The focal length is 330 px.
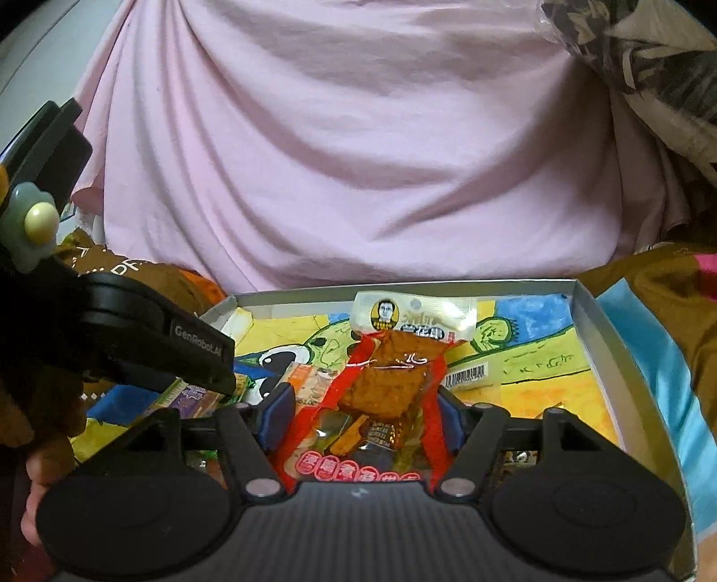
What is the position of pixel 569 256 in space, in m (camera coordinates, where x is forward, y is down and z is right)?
(0.294, -0.057, 0.216)

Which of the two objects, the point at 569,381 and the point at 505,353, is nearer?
the point at 569,381

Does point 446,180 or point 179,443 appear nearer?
point 179,443

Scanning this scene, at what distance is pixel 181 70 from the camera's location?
0.375m

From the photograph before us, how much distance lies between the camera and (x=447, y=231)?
0.338 metres

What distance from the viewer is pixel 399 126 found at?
1.138ft

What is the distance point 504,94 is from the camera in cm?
32.2

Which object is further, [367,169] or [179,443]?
[367,169]

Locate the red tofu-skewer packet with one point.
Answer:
[385,381]

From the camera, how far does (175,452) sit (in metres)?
0.062

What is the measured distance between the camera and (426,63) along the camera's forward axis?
1.091 feet

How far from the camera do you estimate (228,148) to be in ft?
1.240

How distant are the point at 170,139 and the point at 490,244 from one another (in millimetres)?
429

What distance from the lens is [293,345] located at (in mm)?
299

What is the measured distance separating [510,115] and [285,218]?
29.6 centimetres

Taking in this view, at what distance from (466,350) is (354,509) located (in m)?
0.206

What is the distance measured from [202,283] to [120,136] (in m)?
0.331

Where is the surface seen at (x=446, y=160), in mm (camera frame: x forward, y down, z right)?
(327, -163, 92)
